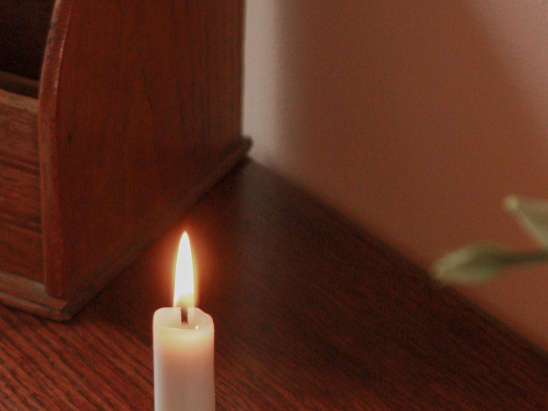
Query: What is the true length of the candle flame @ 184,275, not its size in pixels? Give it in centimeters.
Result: ~2.7cm.
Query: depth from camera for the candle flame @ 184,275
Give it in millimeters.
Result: ~692mm.
